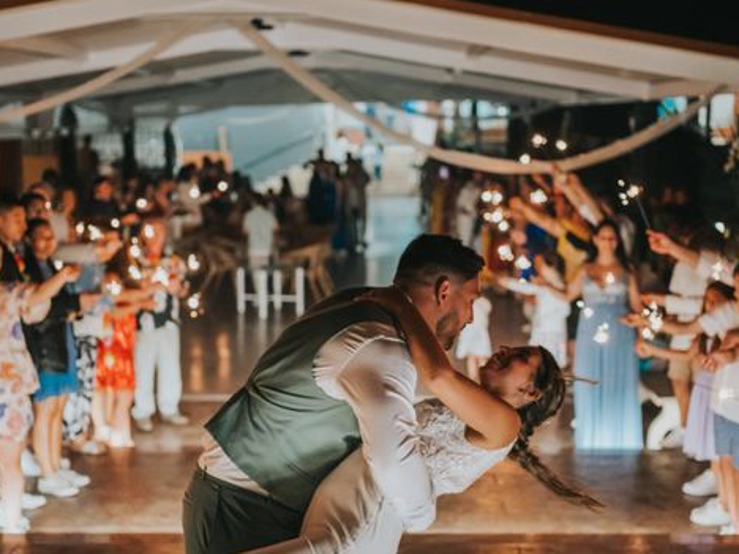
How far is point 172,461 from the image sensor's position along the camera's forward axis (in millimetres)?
8344

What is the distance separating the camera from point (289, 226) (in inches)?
640

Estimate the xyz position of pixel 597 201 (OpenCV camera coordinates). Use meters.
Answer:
(1.86, -0.62, 10.25)

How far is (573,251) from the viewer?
9.60 metres

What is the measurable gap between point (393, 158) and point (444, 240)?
42480mm

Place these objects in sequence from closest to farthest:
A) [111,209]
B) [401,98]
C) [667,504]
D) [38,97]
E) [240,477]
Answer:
[240,477] < [667,504] < [111,209] < [38,97] < [401,98]

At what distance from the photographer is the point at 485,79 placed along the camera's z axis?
17312 mm

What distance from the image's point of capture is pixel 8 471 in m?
6.62

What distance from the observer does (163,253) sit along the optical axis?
9632 mm

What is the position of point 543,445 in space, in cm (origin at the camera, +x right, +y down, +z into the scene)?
(123, 119, 883)

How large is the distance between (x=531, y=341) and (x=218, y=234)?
6.37 m

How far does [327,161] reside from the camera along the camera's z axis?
20.0 meters

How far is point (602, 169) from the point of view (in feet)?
62.4

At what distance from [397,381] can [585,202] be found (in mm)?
6335

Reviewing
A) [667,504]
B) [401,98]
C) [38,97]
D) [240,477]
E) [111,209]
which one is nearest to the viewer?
[240,477]

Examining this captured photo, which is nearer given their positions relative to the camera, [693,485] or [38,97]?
[693,485]

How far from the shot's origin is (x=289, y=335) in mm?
3320

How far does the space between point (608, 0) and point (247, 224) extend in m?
4.84

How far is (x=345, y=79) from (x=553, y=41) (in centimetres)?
858

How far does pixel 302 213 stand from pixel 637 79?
27.0ft

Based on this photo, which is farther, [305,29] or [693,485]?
[305,29]

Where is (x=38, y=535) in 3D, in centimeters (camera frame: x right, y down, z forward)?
(-165, 129, 628)
